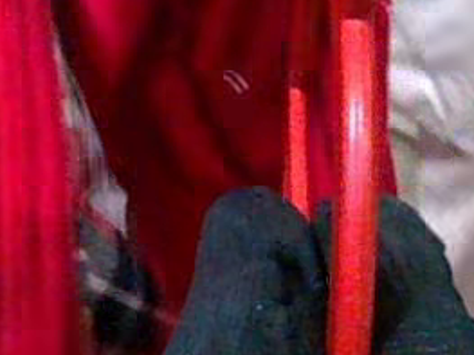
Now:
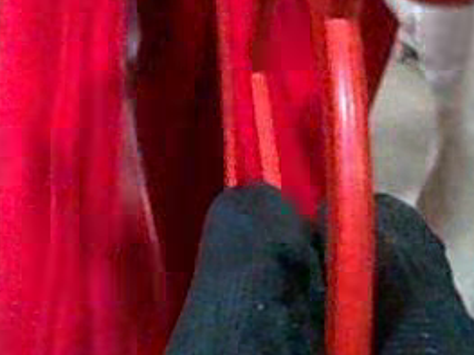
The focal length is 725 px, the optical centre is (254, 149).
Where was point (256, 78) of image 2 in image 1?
moved
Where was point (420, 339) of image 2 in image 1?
on the gripper
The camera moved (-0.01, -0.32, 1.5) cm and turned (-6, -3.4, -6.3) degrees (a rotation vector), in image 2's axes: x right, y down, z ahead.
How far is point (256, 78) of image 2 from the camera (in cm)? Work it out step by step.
In image 1: it moved, so can't triangulate
Depth by eye ≈ 15.5 cm
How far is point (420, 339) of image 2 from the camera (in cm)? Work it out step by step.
In image 1: it moves with the camera, so can't triangulate
Depth by eye ≈ 6.6 cm
